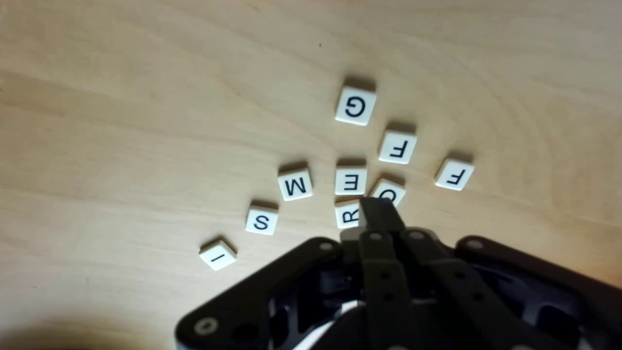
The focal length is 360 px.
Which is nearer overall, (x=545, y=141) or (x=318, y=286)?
(x=318, y=286)

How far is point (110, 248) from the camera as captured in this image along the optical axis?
0.230m

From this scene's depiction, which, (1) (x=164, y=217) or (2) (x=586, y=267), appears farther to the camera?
(2) (x=586, y=267)

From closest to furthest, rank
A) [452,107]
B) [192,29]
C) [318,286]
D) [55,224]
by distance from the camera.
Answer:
[318,286] → [192,29] → [452,107] → [55,224]

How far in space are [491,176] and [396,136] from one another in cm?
7.3

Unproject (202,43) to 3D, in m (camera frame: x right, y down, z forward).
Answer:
(-0.053, -0.064, 0.169)

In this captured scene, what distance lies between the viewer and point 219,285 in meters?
0.255

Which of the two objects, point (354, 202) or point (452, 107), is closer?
point (452, 107)

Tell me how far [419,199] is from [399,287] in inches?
5.66

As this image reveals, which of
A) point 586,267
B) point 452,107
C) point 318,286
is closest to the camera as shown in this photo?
point 318,286

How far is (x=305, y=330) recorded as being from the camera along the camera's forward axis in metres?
0.113

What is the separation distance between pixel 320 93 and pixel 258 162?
2.11 inches

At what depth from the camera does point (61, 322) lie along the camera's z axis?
26.4 cm

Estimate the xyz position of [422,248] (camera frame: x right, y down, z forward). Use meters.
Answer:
(0.037, 0.024, 0.121)

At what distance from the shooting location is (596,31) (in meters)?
0.180

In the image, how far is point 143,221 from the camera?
22.0 centimetres

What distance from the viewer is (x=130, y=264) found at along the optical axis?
238mm

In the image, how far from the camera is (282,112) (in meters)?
0.190

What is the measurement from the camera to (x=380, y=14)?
169 millimetres

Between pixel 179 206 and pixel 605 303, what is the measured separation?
201 mm

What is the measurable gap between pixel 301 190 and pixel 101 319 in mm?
187

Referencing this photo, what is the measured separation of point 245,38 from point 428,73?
3.71 inches

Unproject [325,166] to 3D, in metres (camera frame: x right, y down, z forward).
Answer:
(0.007, -0.007, 0.210)
